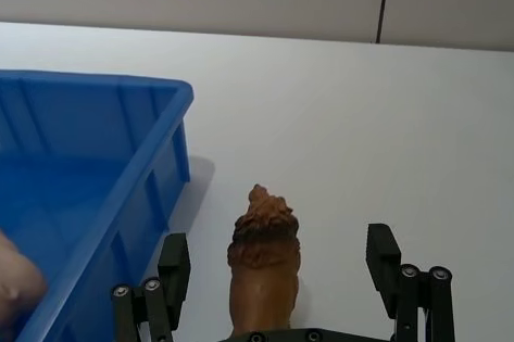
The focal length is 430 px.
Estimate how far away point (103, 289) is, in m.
0.20
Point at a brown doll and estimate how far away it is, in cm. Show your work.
Position in the image: (262, 276)
Endpoints: (227, 260), (300, 260)
Size in the image = 300 − 227 = 73 px
Physical size ≈ 3.3 cm
Distance from the camera = focal length × physical size ÷ size in the image = 430 × 3.3 ÷ 73 = 19.4 cm
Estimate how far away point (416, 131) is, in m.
0.37
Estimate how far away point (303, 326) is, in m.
0.23
